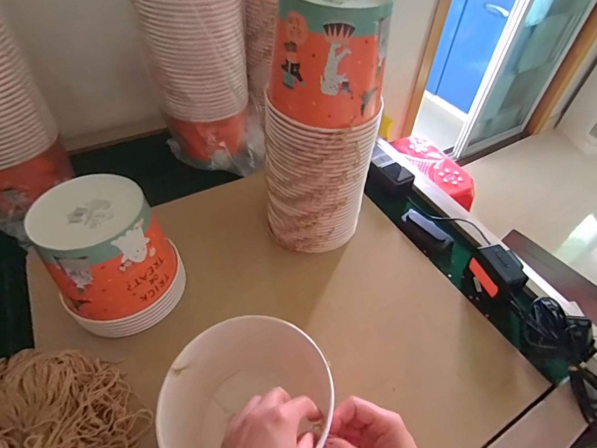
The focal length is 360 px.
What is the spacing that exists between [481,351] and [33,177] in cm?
74.6

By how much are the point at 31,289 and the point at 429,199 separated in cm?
71.5

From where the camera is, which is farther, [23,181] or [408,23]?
[408,23]

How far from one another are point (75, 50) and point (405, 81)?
3.559 feet

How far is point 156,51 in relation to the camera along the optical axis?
58.0cm

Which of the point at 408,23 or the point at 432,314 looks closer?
the point at 432,314

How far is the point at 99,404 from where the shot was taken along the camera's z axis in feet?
1.439

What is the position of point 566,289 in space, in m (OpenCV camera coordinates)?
(0.786, 0.192, 1.020)

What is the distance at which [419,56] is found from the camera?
1.303 metres

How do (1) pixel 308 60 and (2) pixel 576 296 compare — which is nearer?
(1) pixel 308 60

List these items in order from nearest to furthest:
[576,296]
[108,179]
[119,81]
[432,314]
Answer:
[108,179] → [432,314] → [119,81] → [576,296]

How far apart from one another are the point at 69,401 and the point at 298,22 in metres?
0.494

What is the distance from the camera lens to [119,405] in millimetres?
445

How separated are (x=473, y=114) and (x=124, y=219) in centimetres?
206.4

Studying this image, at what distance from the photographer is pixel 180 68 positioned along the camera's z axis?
0.593 metres

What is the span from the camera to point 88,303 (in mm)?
463

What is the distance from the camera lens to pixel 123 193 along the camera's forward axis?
1.550 ft

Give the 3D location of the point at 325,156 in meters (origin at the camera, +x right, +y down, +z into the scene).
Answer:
(0.037, -0.089, 0.475)

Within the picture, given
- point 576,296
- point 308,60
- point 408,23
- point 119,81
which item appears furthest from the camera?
point 408,23

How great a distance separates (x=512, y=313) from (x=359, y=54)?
449 mm

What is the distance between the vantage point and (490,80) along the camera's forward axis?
1.847 meters

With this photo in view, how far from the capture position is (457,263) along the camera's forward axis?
0.631 metres

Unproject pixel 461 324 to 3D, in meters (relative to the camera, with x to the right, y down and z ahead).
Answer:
(0.254, 0.155, 0.547)
